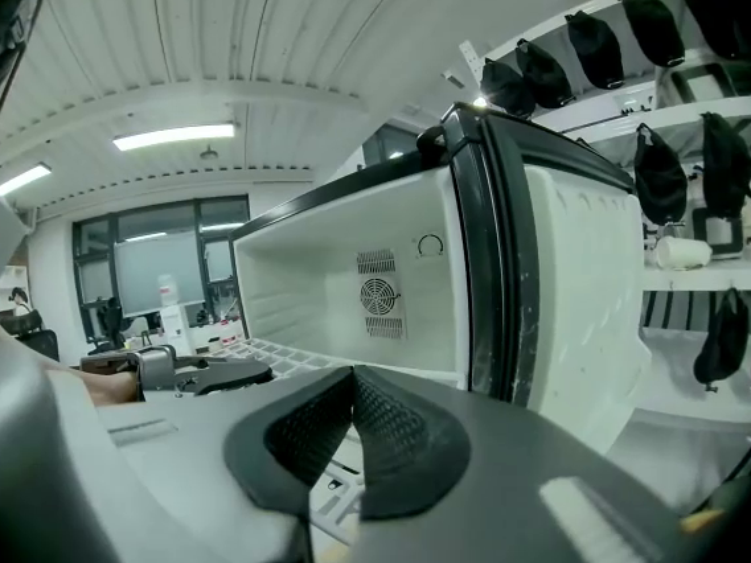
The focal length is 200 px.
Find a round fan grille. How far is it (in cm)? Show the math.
Position in the image: (377, 295)
Edge pixels: (364, 283), (390, 309)
Apparent size = √((390 - 364)² + (309 - 283)²) = 37 px
Real size ≈ 8.5 cm
Distance = focal length × real size / apparent size = 200 × 8.5 / 37 = 45.9 cm
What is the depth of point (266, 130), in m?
2.243
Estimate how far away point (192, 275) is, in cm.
311.3
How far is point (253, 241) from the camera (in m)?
0.342
